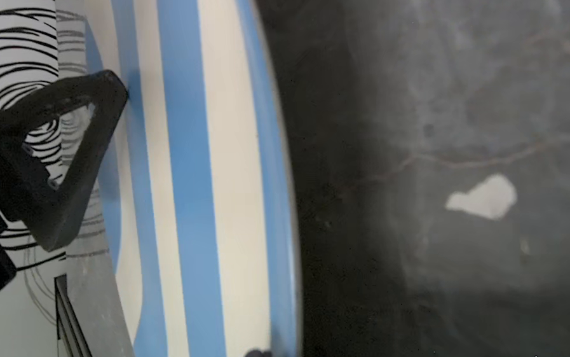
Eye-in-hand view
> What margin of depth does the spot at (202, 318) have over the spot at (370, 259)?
0.047 metres
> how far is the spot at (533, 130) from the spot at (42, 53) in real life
0.550 metres
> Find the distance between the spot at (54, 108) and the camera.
0.186 metres
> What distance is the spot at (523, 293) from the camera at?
0.064 metres
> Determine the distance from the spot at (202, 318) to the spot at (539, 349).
0.096 metres
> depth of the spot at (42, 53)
0.486 metres
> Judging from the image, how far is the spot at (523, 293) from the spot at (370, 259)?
0.030 metres
